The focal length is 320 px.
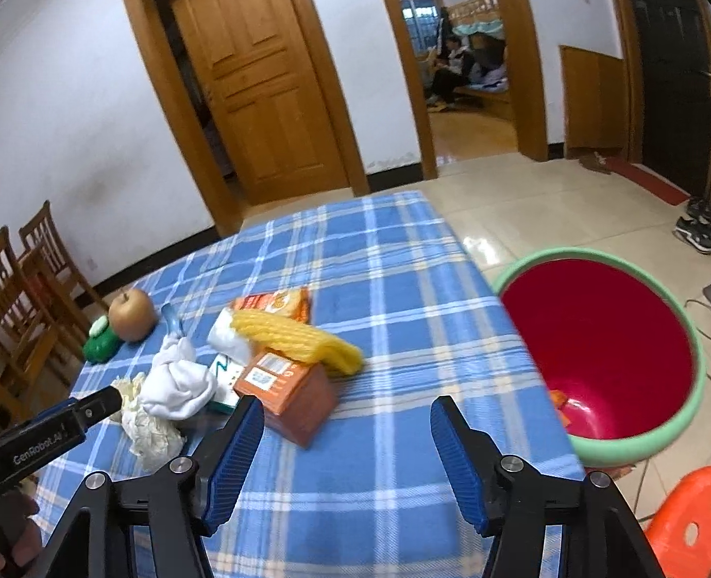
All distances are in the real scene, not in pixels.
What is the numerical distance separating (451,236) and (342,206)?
0.18 m

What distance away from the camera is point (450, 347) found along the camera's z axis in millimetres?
234

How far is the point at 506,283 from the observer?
1.010 feet

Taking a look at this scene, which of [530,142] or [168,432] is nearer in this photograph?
[168,432]

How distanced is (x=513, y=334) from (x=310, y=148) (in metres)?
1.99

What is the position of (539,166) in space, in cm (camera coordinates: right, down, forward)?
(124.8, -86.1, 180.3)

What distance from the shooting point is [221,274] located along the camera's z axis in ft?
1.34

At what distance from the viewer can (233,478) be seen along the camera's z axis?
0.07 meters

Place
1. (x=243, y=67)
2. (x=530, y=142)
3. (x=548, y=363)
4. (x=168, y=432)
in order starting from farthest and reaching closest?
1. (x=530, y=142)
2. (x=243, y=67)
3. (x=548, y=363)
4. (x=168, y=432)

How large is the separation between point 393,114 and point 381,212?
59.64 inches

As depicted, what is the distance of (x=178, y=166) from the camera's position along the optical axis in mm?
1588

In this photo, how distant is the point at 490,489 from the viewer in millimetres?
63

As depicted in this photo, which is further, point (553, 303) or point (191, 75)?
point (191, 75)

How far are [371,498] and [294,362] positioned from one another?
97 millimetres

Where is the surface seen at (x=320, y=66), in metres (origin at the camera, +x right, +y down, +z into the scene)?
(-0.182, -1.234, 1.442)

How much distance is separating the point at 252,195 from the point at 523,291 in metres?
2.22

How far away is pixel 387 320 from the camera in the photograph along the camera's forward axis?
0.27 meters

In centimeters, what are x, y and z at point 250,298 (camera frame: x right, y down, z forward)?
(-10.7, 0.8, 31.4)

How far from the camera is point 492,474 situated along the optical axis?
68 millimetres

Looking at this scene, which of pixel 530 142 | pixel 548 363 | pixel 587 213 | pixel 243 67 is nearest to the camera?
pixel 548 363

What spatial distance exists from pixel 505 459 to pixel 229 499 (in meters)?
0.08

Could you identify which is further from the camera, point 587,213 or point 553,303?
point 587,213

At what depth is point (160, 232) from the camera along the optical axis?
71.17 inches
